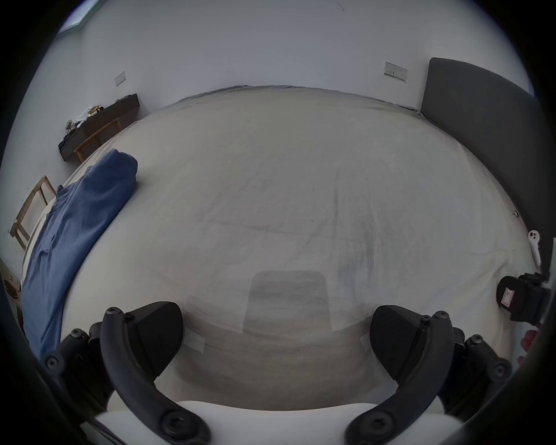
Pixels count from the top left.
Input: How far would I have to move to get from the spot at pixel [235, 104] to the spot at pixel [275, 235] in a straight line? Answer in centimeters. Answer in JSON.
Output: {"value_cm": 51.6}
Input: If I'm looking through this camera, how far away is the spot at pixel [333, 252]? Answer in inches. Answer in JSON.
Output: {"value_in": 3.9}
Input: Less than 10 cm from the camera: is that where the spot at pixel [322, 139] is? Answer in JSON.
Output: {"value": false}
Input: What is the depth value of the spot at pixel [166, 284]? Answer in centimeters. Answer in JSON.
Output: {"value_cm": 8.5}
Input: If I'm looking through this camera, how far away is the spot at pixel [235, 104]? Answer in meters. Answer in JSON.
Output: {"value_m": 0.425}
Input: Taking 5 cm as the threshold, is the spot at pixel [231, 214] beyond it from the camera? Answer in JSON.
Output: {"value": true}
